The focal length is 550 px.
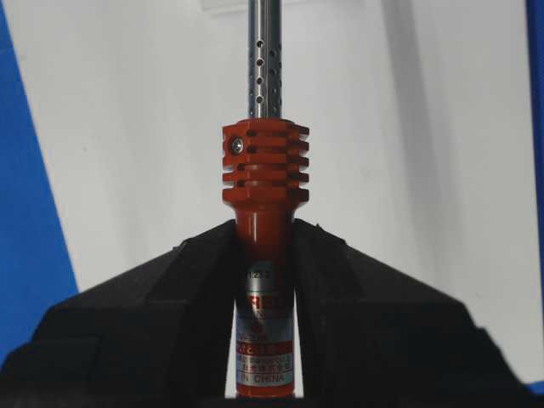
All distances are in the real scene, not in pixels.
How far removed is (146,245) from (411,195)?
0.134 m

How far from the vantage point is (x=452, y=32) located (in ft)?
0.843

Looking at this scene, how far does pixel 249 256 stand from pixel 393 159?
14.3 cm

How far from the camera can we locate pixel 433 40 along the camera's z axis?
0.257 metres

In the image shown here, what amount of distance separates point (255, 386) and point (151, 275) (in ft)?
0.200

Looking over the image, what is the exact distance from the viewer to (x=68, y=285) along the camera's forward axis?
0.285m

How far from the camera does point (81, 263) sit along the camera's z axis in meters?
0.276

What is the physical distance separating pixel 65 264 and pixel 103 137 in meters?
0.071

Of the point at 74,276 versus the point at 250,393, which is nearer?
the point at 250,393

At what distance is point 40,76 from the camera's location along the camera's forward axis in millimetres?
251

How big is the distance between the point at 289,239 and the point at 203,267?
52 millimetres

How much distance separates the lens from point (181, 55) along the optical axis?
0.253 m

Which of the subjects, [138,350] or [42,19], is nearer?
[138,350]

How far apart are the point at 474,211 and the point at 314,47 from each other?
0.374 ft

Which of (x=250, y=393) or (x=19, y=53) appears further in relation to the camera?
(x=19, y=53)

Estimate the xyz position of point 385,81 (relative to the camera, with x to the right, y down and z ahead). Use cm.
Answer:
(5.5, -6.2, 26.0)

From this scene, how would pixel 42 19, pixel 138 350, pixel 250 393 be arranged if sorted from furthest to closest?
pixel 42 19 > pixel 250 393 > pixel 138 350

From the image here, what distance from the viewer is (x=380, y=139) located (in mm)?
267

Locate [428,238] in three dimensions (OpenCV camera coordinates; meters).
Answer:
(0.081, 0.013, 0.280)

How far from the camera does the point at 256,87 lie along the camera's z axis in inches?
6.06

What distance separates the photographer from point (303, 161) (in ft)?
0.503

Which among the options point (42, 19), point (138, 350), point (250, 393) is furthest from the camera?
point (42, 19)

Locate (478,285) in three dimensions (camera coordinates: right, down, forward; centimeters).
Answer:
(10.9, 3.8, 28.7)
